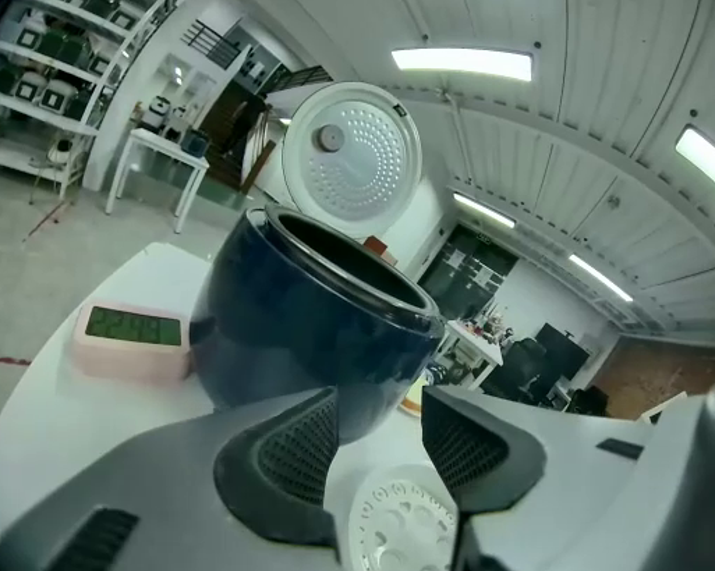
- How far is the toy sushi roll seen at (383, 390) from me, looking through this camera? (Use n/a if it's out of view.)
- n/a
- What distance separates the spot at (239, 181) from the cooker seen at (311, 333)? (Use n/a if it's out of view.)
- Close to 4.951 meters.
